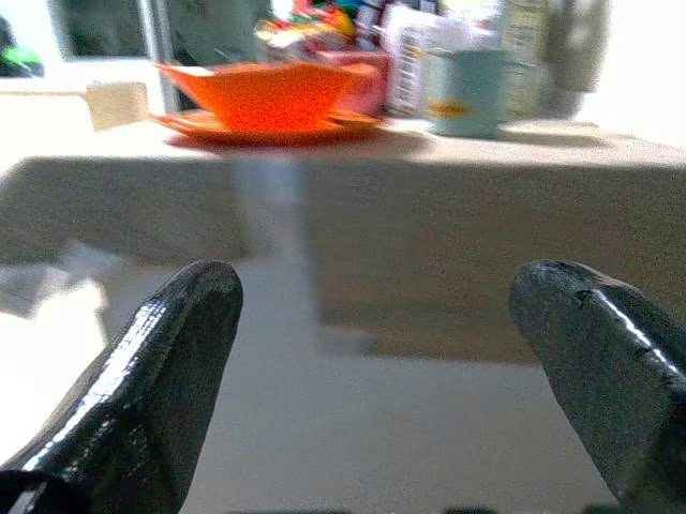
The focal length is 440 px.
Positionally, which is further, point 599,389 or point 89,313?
point 89,313

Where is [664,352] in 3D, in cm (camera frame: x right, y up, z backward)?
(4.6, -1.5, -6.2)

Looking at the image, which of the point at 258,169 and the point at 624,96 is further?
the point at 624,96

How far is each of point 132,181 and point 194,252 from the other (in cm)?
7.3

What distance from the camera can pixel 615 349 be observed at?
0.069m

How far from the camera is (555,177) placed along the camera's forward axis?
31.5cm

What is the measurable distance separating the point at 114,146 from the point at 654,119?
0.498 meters

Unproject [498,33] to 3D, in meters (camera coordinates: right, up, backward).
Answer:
(0.207, 0.289, -0.575)

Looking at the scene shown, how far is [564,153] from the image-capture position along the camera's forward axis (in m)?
0.343

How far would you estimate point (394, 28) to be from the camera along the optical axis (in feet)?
1.904

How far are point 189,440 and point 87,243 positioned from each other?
0.352 metres

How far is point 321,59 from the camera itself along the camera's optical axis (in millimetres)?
684

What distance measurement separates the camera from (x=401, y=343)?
0.398m

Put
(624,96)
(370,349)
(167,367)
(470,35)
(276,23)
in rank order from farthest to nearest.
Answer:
(276,23) → (470,35) → (624,96) → (370,349) → (167,367)

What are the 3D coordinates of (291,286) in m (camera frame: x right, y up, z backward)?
(-0.046, -0.031, -0.384)

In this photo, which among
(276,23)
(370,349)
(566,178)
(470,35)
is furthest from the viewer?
(276,23)

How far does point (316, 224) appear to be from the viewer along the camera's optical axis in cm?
34.7

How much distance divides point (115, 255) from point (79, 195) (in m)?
0.056

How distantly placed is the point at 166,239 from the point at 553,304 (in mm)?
332

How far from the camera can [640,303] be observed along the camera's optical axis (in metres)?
0.072

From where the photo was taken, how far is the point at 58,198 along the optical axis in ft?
1.148

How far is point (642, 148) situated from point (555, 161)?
0.105m

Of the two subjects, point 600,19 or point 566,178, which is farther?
point 600,19
